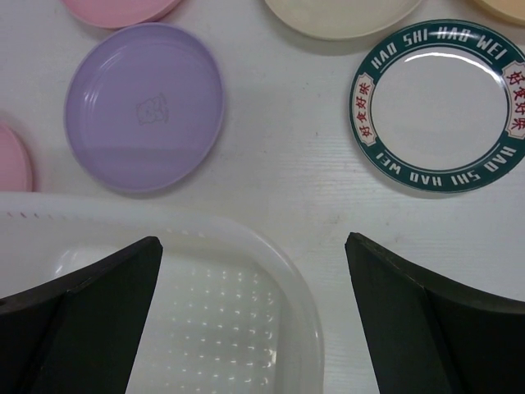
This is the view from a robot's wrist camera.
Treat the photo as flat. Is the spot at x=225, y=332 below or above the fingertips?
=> below
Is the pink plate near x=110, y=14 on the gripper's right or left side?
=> left
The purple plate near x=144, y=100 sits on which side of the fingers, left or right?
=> left
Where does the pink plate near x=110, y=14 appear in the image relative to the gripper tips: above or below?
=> above
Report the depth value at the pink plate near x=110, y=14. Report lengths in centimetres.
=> about 40.4 centimeters
